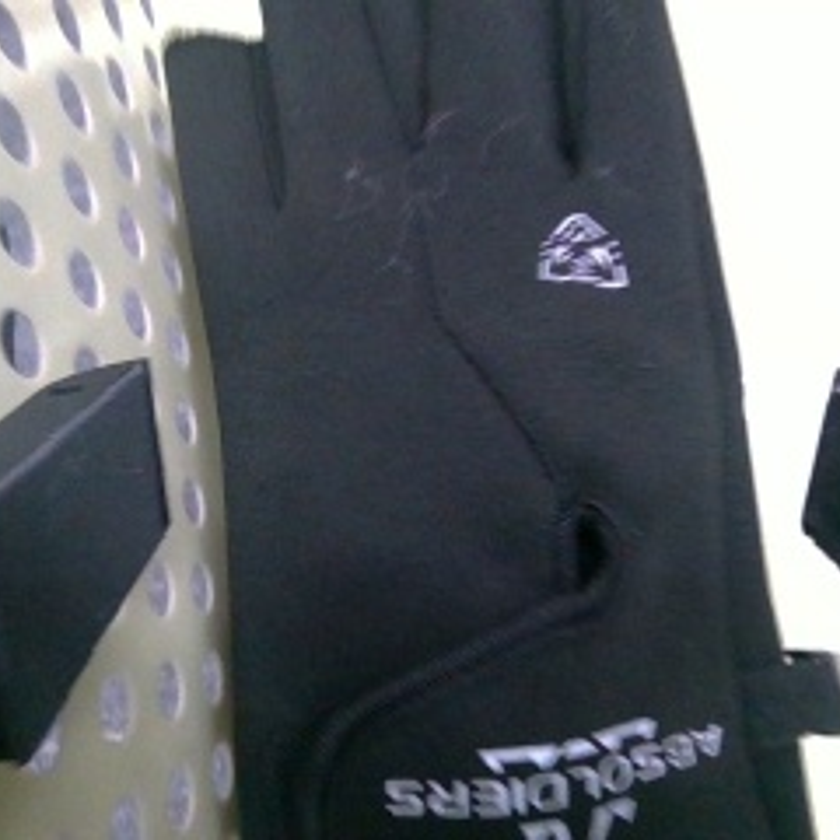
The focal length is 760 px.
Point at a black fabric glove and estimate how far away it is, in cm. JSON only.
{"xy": [512, 666], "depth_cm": 10.8}
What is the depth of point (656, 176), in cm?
12.6
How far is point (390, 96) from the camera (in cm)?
13.0
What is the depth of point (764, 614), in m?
0.120
